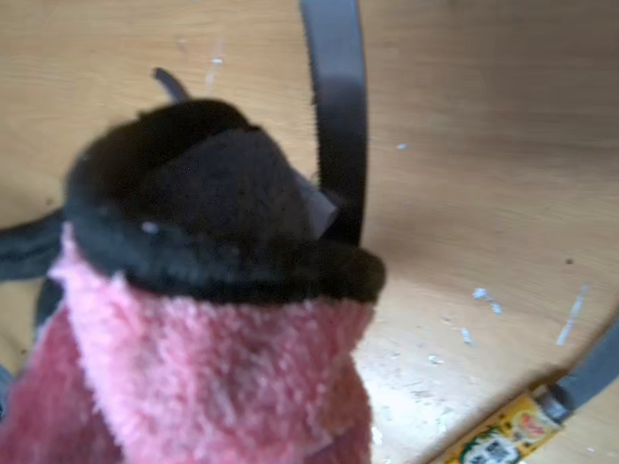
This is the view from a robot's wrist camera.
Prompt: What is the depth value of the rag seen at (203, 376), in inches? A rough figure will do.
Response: Approx. 2 inches.

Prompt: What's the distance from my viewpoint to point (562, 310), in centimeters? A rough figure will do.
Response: Approx. 19 centimeters.

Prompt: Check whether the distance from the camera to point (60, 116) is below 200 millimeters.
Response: No.

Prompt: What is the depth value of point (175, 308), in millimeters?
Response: Approx. 49 millimeters.

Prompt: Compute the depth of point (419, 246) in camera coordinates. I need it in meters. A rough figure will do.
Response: Approx. 0.22 meters.

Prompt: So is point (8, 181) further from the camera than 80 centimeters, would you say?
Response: No.

